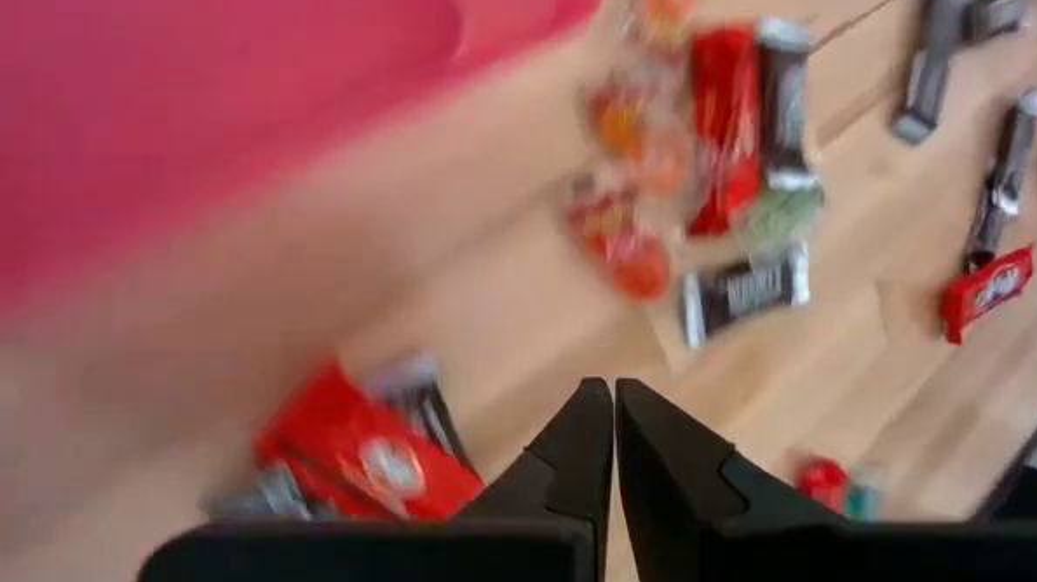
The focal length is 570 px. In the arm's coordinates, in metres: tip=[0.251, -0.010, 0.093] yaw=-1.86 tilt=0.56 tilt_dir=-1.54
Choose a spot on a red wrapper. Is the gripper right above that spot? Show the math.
Red wrapper: at (985, 288)
Where the gripper would land: (443, 314)
Offset right in the image ≈ 0.342 m
Offset up in the image ≈ -0.015 m (as if seen from straight overhead; perspective puts the point's pixel above the landing spot)
Image right, in the arm's axes = (cos(yaw), sin(yaw)) = (cos(-1.86), sin(-1.86)) = (-0.285, -0.958)
Image up, in the arm's axes = (-sin(yaw), cos(yaw)) = (0.958, -0.285)
Move = offset right * image right + offset up * image up = 0.342 * (-0.285, -0.958) + (-0.015) * (0.958, -0.285) = (-0.112, -0.323) m
New position = tip + move = (0.251, -0.010) + (-0.112, -0.323) = (0.139, -0.333) m
Length of the move = sqrt((-0.112)^2 + (-0.323)^2) = 0.342 m
Lined up (within 0.02 m)? 0.342 >= 0.02, so no
